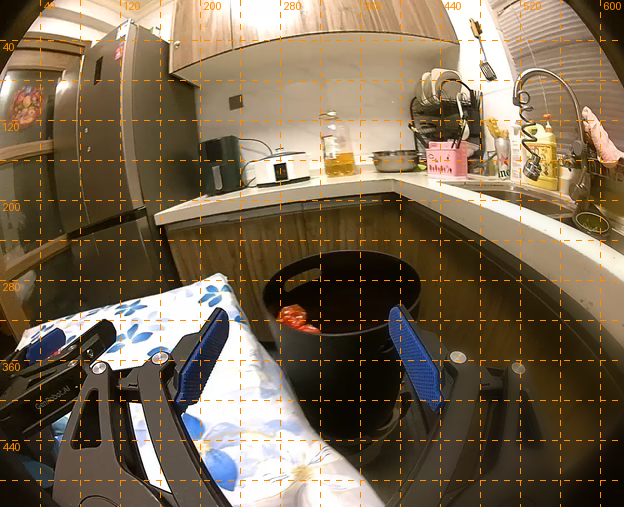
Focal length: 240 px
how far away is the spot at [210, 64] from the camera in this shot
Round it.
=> 88 centimeters
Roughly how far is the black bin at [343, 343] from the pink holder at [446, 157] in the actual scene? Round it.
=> 73 centimeters
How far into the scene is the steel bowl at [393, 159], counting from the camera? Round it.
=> 107 centimeters
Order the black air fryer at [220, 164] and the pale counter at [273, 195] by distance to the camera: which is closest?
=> the pale counter
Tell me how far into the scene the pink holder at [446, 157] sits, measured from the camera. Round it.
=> 66 centimeters
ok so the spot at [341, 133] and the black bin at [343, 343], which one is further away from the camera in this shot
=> the spot at [341, 133]
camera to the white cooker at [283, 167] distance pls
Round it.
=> 102 centimeters
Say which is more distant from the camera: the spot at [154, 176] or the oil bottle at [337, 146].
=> the oil bottle at [337, 146]
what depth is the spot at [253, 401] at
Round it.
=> 23 centimeters
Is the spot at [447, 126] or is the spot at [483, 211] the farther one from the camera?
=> the spot at [447, 126]
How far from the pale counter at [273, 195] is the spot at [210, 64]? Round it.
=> 86 centimeters
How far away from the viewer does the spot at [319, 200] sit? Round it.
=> 84 centimeters
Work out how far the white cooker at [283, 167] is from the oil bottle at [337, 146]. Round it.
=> 29 centimeters
